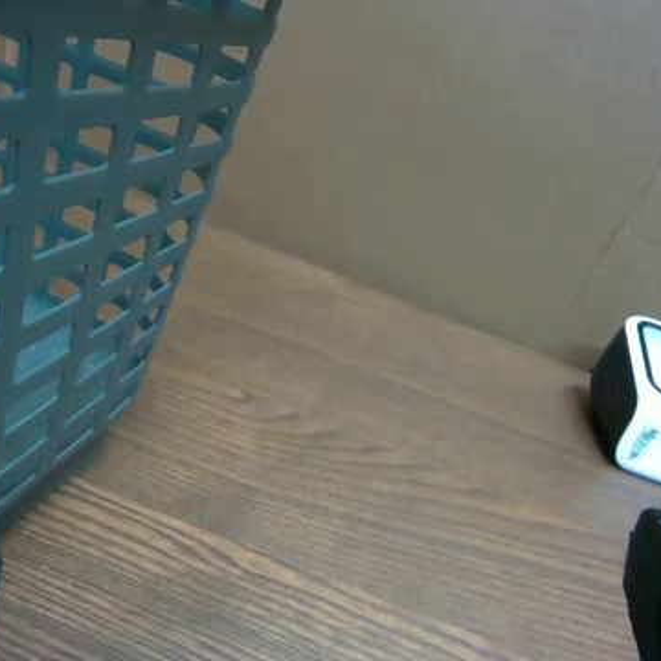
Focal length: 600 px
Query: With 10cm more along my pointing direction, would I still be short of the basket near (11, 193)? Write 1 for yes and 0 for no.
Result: 0
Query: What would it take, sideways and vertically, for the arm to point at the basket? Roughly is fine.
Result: Left by 7cm and up by 4cm
